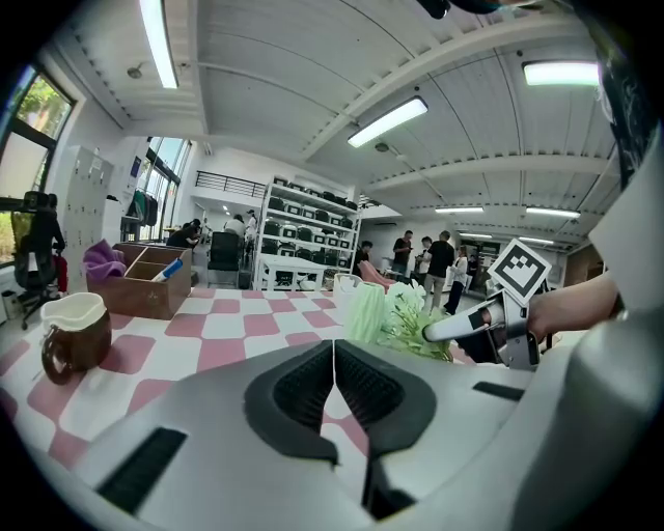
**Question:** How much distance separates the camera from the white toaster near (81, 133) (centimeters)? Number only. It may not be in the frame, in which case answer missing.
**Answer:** missing

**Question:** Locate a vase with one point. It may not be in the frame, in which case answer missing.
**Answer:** (366, 311)

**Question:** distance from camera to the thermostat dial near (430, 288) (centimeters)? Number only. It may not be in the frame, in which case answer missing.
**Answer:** missing

